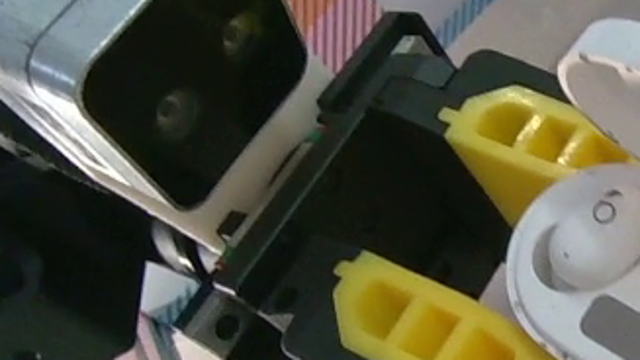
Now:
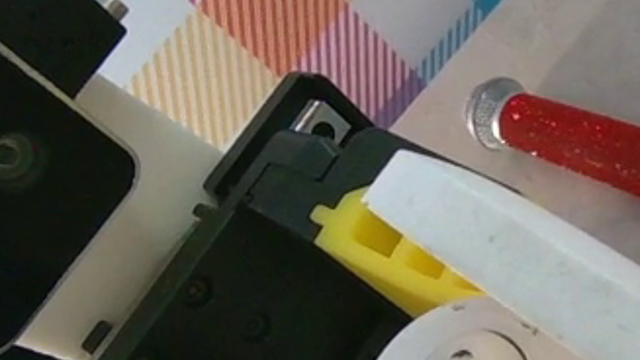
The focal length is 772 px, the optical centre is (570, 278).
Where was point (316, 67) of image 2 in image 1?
[321, 39]
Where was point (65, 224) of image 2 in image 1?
moved
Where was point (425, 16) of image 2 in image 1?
out of view
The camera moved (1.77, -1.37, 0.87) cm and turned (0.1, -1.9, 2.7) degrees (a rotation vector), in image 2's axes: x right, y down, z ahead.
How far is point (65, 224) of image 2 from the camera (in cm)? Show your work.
Same point in image 1: it moved, so can't triangulate
Depth by eye ≈ 12.0 cm
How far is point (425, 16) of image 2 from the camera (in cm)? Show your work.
Same point in image 1: out of view, so can't triangulate
Depth by eye ≈ 70.9 cm
